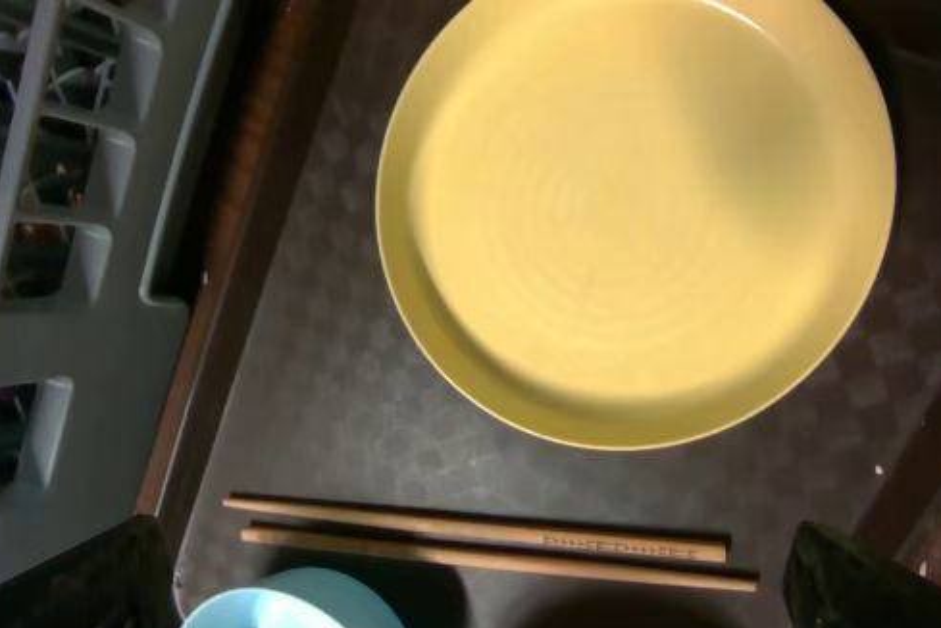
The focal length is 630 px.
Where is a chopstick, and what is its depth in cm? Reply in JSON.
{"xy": [485, 530], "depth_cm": 27.8}
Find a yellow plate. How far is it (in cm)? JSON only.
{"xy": [635, 176], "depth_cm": 24.1}
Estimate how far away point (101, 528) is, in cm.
33.0
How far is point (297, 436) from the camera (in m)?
0.305
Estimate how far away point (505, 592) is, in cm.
28.1
